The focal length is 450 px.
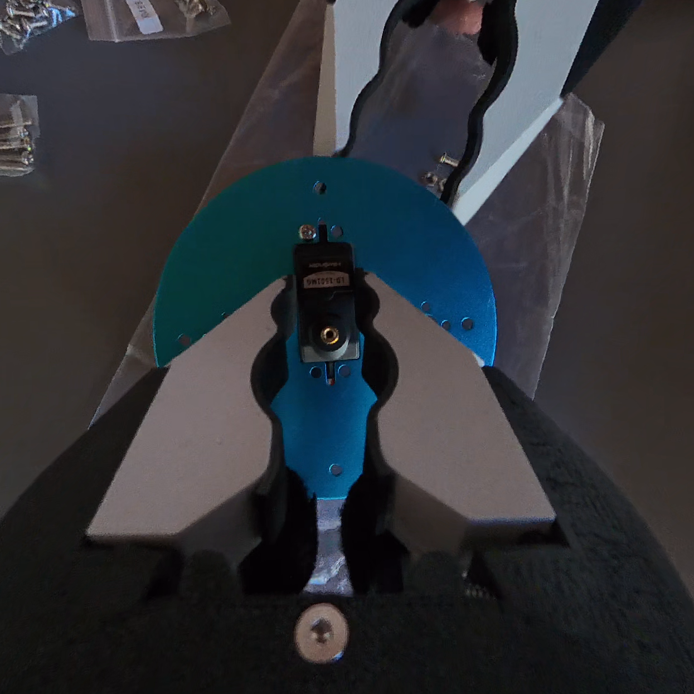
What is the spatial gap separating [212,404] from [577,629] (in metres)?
0.064

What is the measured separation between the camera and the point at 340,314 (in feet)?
0.484

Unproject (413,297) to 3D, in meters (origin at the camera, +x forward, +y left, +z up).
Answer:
(0.159, -0.023, 0.018)

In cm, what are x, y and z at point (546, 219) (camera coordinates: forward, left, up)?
(22.8, -10.0, 6.5)

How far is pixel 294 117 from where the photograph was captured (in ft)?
0.679

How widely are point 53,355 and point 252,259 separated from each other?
95 millimetres

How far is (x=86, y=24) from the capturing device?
7.39 inches

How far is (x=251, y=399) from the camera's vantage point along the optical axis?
86 millimetres

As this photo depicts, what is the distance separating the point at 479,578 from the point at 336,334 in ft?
0.295

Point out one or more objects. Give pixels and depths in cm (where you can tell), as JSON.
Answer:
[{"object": "round blue metal plate", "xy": [237, 261], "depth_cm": 15.3}, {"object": "black servo", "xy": [326, 307], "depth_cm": 14.7}, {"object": "clear plastic bag", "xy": [532, 249]}]

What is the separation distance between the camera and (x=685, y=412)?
231 millimetres

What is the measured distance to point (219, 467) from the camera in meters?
0.074

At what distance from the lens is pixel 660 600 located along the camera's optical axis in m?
0.060

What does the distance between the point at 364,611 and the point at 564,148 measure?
0.823 ft

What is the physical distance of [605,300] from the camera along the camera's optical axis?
229 millimetres
